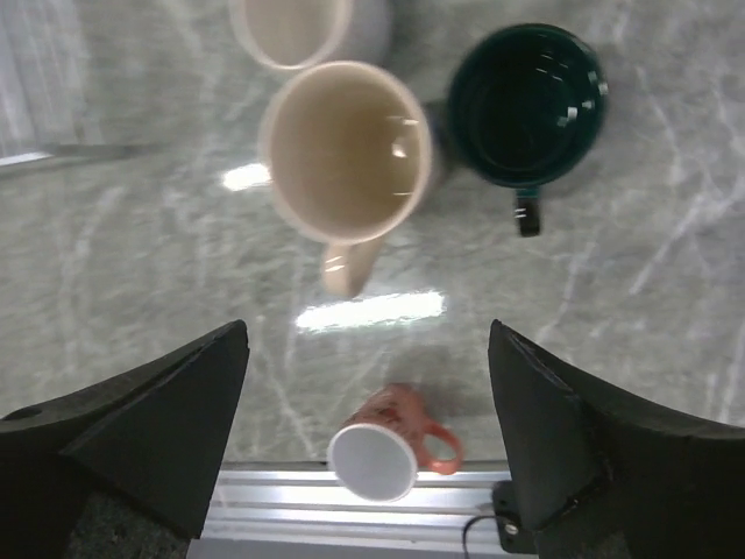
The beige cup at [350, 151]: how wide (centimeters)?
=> 9.4 cm
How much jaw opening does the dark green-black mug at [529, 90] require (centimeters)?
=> 8.5 cm
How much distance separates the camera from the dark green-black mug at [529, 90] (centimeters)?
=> 32.0 cm
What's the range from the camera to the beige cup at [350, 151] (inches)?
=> 12.4 in
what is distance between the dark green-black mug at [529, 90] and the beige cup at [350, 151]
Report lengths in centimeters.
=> 13.3 cm
